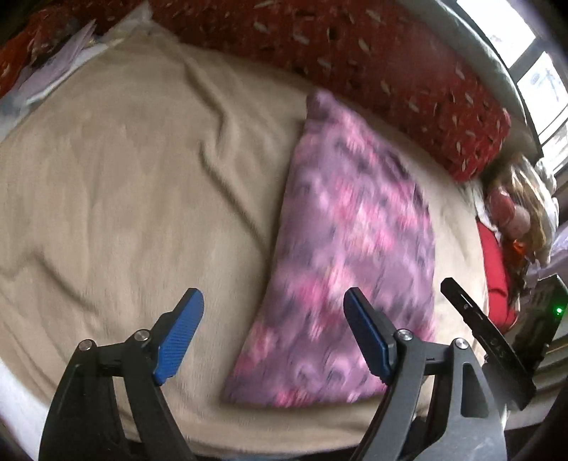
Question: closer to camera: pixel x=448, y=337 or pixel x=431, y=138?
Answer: pixel x=448, y=337

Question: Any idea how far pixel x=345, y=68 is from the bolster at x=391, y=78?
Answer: 9.2 cm

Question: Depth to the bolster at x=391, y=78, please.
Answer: 29.5 cm

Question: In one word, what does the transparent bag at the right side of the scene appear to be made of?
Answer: Plastic

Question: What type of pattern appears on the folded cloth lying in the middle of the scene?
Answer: The folded cloth has a blotchy, floral-like pattern.

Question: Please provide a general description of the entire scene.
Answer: A folded purple and pink piece of cloth lies on a wrinkled beige sheet, with a long red patterned cushion behind it. Black gripper fingers with blue pads reach in from the bottom of the view. Some cluttered items, including a clear bag, are visible along the right side.

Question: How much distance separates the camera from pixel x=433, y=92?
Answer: 28.5 cm

